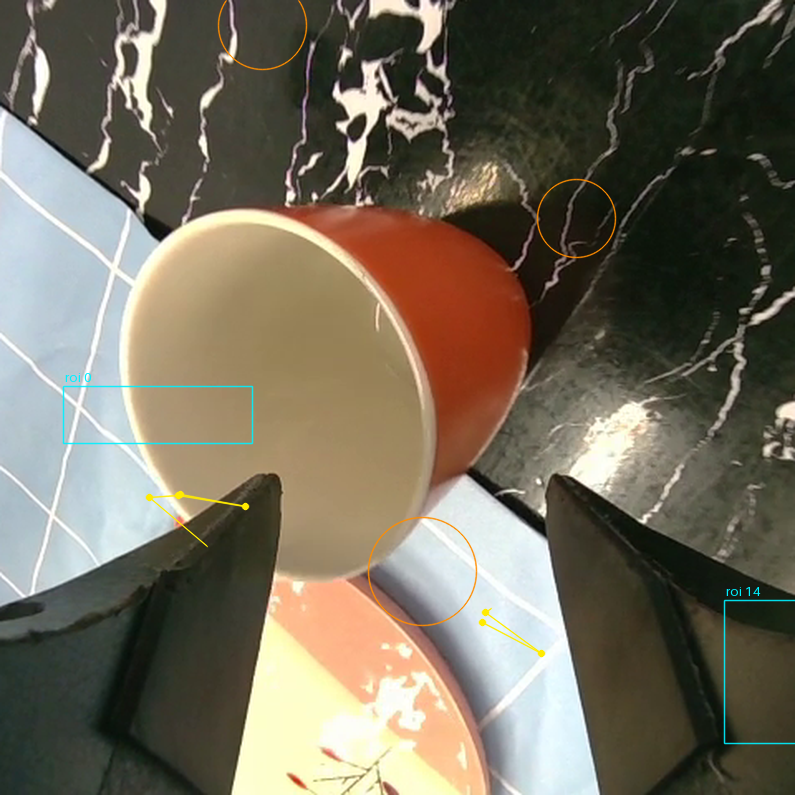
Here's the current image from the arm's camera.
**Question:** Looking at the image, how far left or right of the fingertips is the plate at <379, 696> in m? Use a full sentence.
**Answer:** The horizontal offset in the image from the tool tip to the plate at <379, 696> is 0.015 m to the left.

